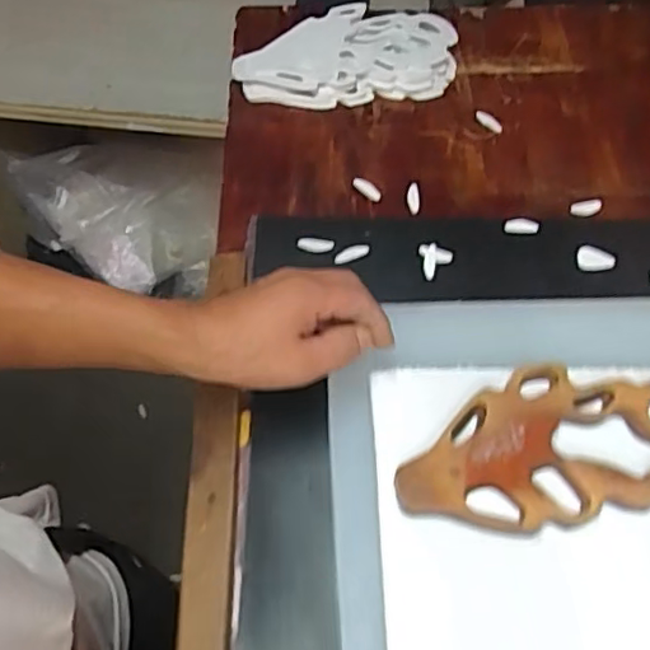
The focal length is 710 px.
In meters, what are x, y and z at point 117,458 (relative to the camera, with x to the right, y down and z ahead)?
(-0.423, 0.257, 1.483)

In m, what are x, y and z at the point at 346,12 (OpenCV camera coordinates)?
(0.024, -0.355, 0.756)

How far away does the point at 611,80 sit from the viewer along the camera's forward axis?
0.76 m

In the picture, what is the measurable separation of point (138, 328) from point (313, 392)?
182mm

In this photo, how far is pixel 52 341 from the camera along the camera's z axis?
427mm

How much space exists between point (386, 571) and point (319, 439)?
180mm

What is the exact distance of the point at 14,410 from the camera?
1.45 meters

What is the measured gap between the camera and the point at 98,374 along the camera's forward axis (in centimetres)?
147.1

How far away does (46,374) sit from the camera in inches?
57.11

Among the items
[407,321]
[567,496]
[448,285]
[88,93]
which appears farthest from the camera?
[88,93]

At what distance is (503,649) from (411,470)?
0.810ft

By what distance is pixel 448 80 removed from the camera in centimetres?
74.7

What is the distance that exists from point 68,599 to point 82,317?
0.15 m

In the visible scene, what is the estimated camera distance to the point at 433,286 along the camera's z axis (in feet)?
2.11

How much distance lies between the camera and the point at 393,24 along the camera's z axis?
754 millimetres

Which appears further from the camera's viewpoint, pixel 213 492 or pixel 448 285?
pixel 448 285

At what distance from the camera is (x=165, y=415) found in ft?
4.87

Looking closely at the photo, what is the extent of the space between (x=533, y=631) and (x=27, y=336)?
1.614ft

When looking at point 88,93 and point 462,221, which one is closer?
point 462,221

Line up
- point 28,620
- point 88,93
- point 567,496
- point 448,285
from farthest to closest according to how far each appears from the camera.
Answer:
point 88,93, point 448,285, point 567,496, point 28,620

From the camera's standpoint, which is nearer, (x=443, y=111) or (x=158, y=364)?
(x=158, y=364)

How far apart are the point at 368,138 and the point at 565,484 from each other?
0.38 meters

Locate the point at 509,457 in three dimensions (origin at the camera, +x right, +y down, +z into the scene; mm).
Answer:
(128, 88, 524)
